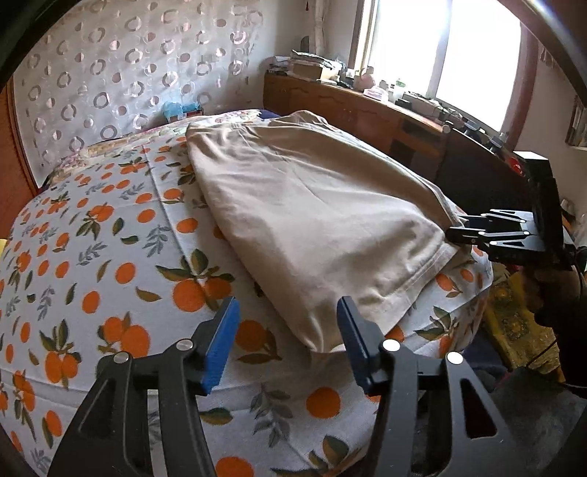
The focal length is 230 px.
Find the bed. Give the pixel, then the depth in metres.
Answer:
[110, 257], 0.152 metres

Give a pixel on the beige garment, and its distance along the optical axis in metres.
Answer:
(312,220), 0.173 metres

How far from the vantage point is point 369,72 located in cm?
121.8

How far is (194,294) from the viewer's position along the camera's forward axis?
0.478ft

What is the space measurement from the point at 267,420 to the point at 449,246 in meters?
0.229

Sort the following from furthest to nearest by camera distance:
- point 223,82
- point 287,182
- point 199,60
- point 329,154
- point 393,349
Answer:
point 223,82
point 199,60
point 329,154
point 287,182
point 393,349

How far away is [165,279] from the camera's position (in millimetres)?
149

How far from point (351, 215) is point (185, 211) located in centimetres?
15.2

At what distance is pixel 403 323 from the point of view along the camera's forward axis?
148mm

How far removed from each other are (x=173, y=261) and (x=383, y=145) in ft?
4.666

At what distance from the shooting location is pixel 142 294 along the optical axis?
0.453 ft

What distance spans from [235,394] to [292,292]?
0.225 ft

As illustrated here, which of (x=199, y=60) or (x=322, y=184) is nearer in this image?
(x=322, y=184)

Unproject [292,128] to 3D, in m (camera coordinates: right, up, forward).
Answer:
(0.007, 0.166, 0.288)

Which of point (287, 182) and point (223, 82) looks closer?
point (287, 182)

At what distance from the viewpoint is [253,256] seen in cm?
15.0

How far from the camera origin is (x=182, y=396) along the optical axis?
5.1cm

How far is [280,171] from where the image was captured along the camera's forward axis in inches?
9.12

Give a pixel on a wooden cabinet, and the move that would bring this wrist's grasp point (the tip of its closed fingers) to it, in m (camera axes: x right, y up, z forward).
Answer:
(352, 110), offset (0.435, 0.949, 1.143)

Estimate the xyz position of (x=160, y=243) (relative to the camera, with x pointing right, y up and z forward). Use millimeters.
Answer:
(-106, 3, 171)
